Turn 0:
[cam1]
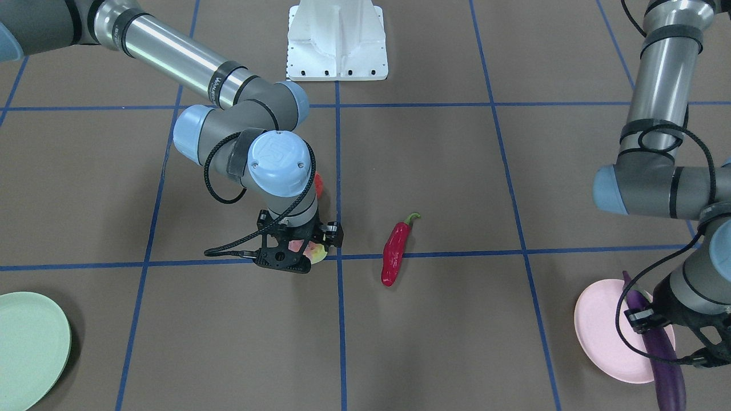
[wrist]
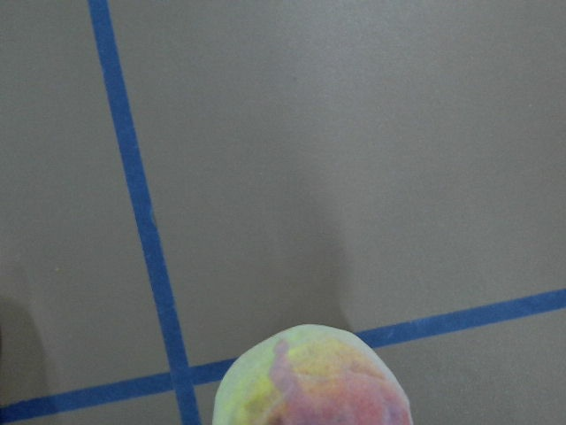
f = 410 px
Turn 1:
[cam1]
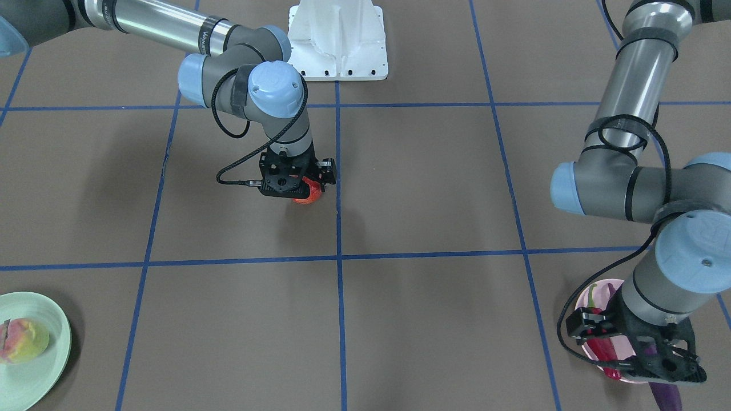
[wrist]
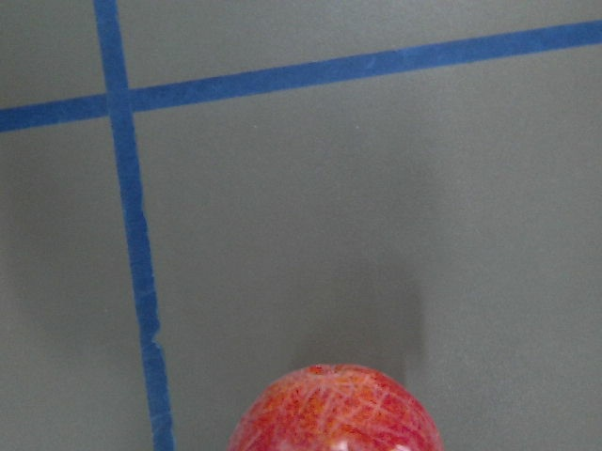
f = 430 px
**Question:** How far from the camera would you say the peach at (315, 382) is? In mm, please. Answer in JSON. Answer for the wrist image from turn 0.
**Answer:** {"result_mm": 149}

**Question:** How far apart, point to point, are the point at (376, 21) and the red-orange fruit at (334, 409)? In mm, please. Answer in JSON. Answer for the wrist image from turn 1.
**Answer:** {"result_mm": 155}

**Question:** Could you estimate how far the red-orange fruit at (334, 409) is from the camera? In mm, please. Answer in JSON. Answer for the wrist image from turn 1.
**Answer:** {"result_mm": 138}

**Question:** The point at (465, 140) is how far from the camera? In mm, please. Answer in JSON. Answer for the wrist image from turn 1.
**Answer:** {"result_mm": 185}

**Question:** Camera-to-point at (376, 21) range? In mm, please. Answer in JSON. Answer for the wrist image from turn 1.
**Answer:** {"result_mm": 185}

